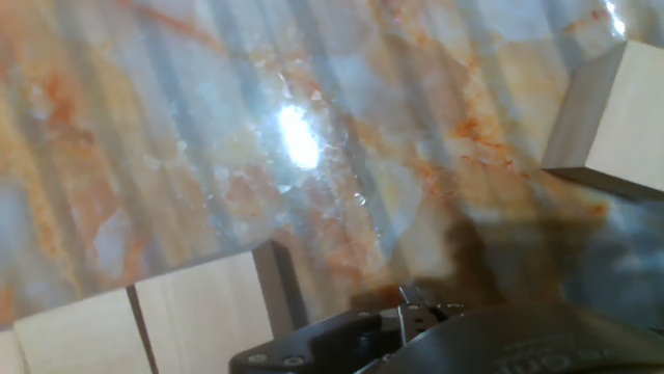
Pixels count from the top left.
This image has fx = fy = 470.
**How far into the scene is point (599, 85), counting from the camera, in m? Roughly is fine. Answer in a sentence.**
The camera is separated from point (599, 85) by 0.23 m.

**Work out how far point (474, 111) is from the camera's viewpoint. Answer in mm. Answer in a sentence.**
The estimated depth of point (474, 111) from the camera is 273 mm.

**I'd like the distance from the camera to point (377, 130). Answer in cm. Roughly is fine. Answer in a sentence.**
From the lens, point (377, 130) is about 28 cm away.

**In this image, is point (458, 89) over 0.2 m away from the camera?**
Yes.

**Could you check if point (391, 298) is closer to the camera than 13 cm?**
No.

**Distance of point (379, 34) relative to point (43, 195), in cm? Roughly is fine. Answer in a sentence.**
Measured in 3D, the distance from point (43, 195) to point (379, 34) is 23 cm.

